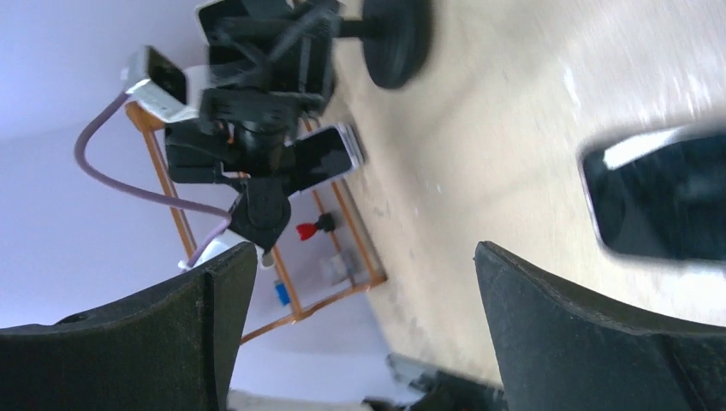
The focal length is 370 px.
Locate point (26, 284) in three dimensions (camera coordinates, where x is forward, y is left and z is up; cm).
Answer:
(69.0, 64.5, -13.7)

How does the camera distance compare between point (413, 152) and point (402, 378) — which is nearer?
point (413, 152)

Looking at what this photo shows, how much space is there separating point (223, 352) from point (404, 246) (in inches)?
16.92

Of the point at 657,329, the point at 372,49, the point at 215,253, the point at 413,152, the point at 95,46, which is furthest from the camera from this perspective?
the point at 95,46

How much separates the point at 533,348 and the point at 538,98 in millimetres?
194

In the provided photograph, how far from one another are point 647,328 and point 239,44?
1.072 ft

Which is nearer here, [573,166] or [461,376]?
[573,166]

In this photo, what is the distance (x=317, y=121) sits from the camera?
27.10 inches

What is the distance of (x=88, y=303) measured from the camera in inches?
27.89

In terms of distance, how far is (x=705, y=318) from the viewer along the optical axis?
7.79 inches

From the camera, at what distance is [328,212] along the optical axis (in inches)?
31.12

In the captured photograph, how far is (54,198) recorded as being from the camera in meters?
0.739

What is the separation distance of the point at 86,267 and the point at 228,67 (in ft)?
2.116

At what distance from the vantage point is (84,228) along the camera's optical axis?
74.0 cm

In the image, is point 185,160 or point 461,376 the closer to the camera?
point 185,160

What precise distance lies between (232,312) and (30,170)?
2.934 feet

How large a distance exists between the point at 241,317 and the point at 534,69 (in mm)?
225

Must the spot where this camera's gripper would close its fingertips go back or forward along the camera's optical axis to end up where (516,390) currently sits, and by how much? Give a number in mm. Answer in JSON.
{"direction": "back", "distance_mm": 39}

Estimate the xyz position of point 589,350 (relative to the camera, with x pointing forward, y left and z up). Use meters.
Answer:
(0.073, -0.044, -0.028)

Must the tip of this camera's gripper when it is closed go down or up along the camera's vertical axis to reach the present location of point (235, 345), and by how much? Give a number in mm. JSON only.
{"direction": "down", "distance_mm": 30}

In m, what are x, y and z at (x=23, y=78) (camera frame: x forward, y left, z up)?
(0.632, 0.595, 0.229)

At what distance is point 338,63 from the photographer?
0.512m

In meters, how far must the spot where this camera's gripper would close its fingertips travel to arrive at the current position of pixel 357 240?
0.504

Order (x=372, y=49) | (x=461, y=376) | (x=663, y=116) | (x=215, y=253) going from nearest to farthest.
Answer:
(x=663, y=116)
(x=372, y=49)
(x=215, y=253)
(x=461, y=376)

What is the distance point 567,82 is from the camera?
221 millimetres

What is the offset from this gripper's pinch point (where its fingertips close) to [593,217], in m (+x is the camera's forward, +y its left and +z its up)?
(0.080, -0.141, 0.012)

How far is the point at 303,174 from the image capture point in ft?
1.759
